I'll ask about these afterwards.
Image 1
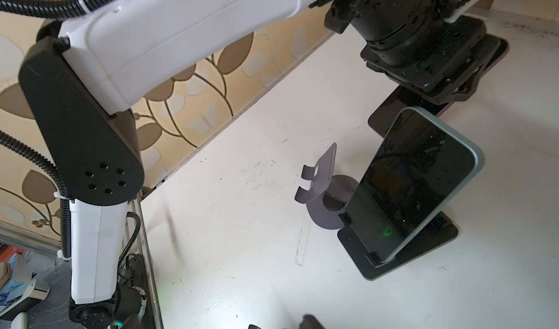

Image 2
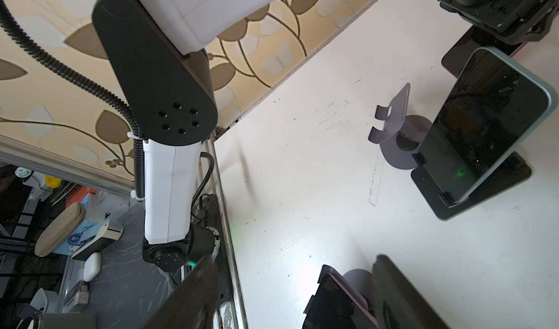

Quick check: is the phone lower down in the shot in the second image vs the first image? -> No
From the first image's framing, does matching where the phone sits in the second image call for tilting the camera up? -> No
